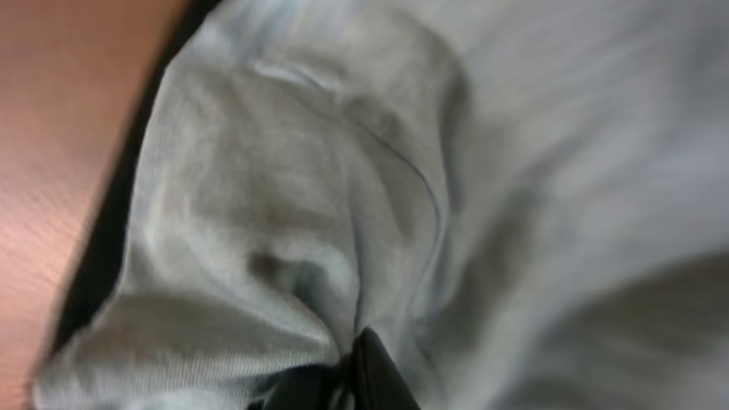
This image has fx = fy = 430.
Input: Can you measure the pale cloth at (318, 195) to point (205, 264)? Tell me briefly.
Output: It's about 3.9 cm.
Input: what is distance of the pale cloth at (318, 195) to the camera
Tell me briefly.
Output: Close to 13.1 cm.
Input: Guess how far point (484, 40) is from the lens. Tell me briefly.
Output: That's 14.6 cm.
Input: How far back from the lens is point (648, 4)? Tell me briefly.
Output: That's 14.7 cm.
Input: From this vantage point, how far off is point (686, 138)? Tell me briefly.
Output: That's 15.1 cm.
